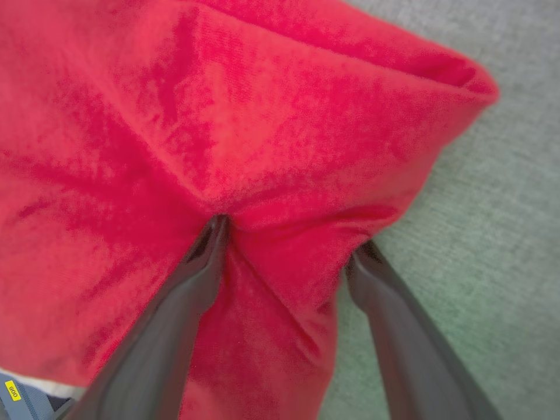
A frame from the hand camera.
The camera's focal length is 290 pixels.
Query: If you stretched a string from the surface at [489, 276] straight to the surface at [402, 256], how long would it be (millimeters)?
Result: 24
Query: Work out how far the surface at [499, 125] is from the camera's viewpoint. (in millimeters)
Result: 73
Query: If I'm looking through this camera, how far away is the surface at [468, 228] (millimeters)?
Result: 81
Query: Need depth of the surface at [489, 276] from the camera. (in millimeters)
Result: 81
Query: What's the distance to the surface at [402, 256] from the camera position (millimeters)?
Result: 89
Query: How far away does the surface at [445, 27] sit from the point where this was shot (millimeters)?
Result: 73
Query: What is the distance between the camera and the surface at [443, 39] (millimeters)?
Result: 74
Query: Straight-line distance, the surface at [445, 27] to the surface at [499, 125] (millimeters)?
Result: 29
